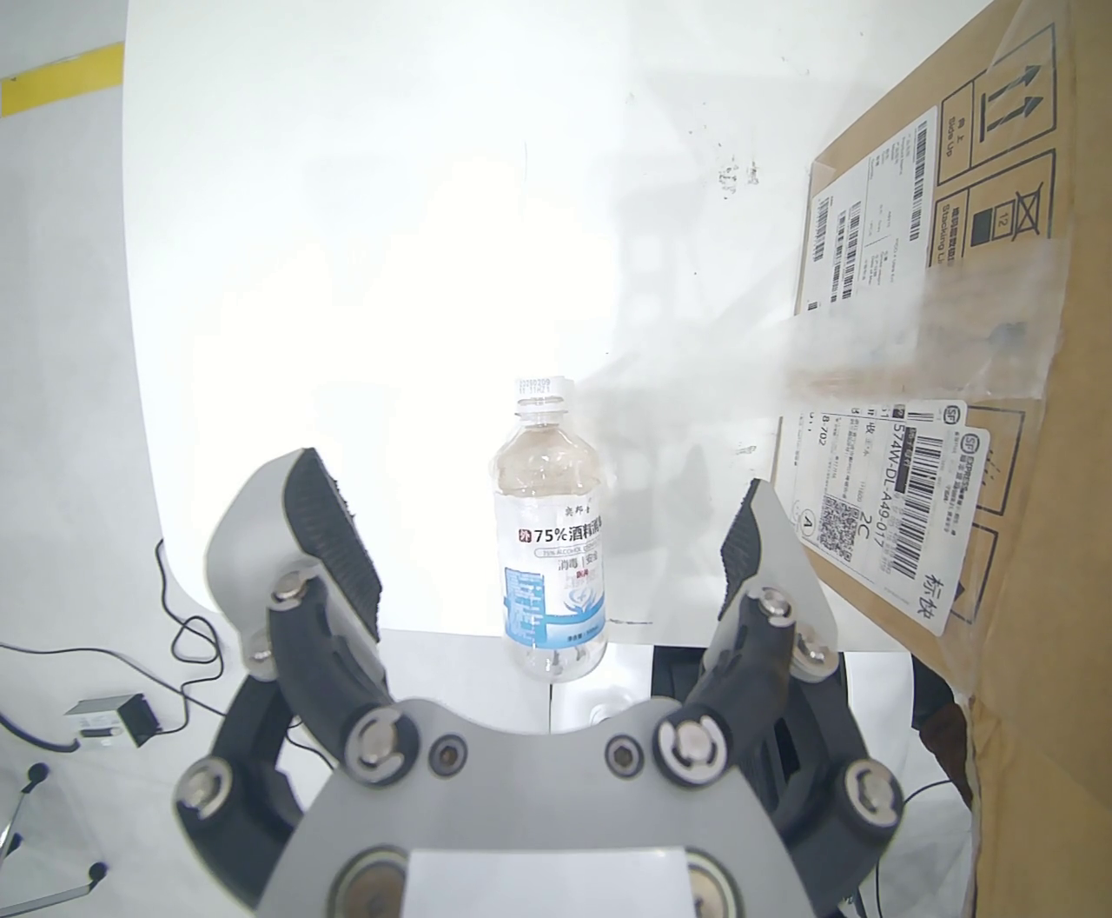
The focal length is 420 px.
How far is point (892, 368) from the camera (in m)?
0.170
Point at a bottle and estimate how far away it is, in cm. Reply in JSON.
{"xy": [546, 473], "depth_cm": 21.4}
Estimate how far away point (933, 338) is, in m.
0.149
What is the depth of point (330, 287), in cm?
26.5
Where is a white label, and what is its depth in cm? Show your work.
Pixel: (550, 540)
Edge pixels: (500, 573), (602, 568)
Apparent size = sqrt((602 - 500)^2 + (573 - 568)^2) = 102 px
Real size ≈ 5.6 cm
Depth = focal length * real size / apparent size = 420 * 5.6 / 102 = 23.1 cm
